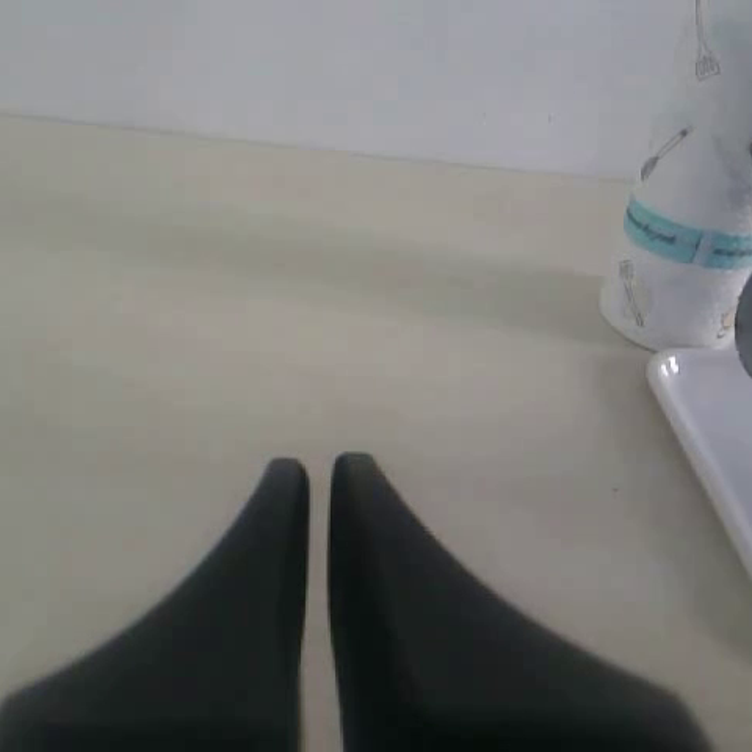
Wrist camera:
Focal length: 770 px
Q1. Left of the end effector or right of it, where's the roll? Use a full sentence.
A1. To line up with the roll, the gripper must shift right.

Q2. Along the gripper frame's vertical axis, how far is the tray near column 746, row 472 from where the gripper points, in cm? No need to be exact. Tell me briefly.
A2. Move 11 cm down.

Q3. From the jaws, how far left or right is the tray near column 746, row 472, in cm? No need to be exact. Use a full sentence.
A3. I need to move sideways to line up with the tray, and the move is 19 cm right.

